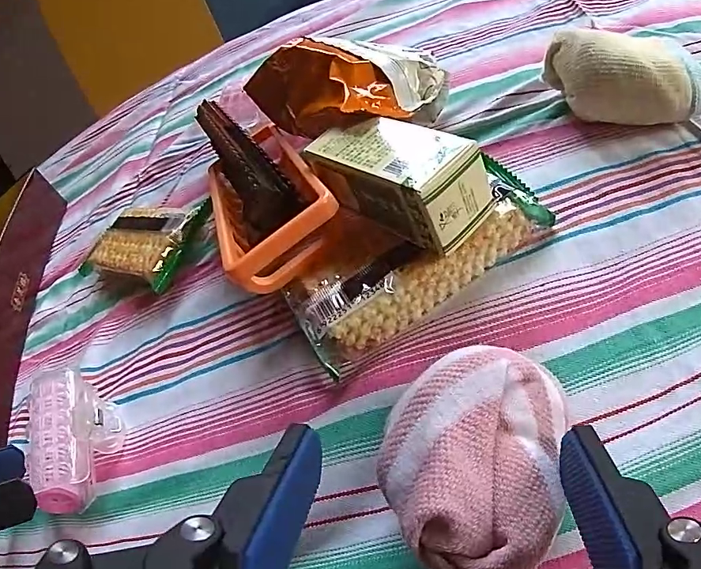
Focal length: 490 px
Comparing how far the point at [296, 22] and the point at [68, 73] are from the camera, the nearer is the point at [296, 22].
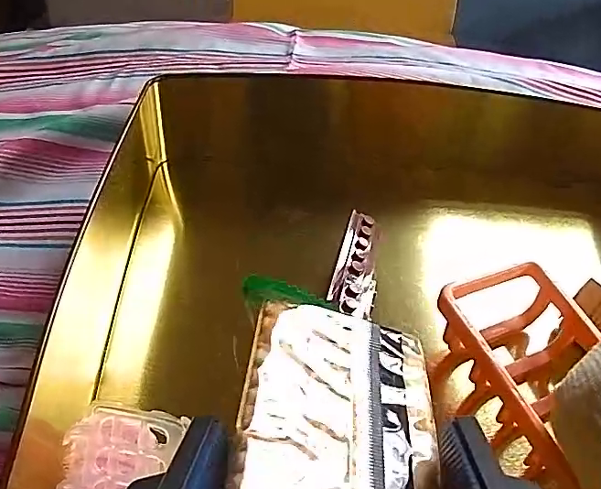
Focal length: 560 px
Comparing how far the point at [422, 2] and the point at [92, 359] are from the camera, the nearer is the point at [92, 359].
